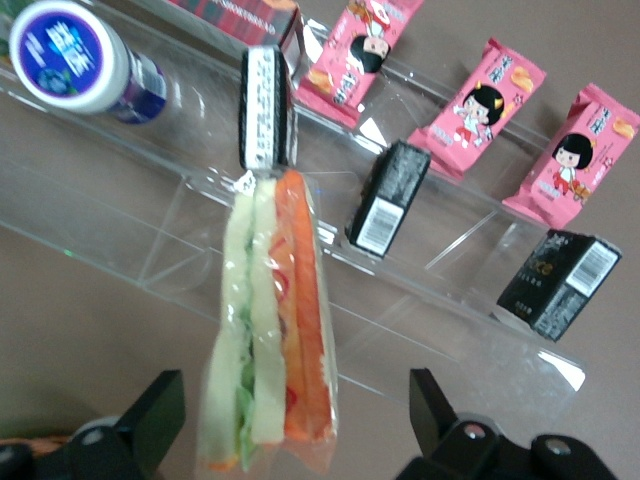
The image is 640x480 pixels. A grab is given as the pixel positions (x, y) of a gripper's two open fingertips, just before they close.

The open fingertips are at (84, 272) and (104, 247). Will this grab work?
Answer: Yes

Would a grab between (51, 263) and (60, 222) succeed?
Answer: Yes

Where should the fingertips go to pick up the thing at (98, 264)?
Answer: [[87, 271], [97, 247]]

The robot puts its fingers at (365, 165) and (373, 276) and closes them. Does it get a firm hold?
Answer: No

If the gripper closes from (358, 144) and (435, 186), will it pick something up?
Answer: Yes

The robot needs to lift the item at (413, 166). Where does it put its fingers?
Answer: [[346, 184], [409, 227]]

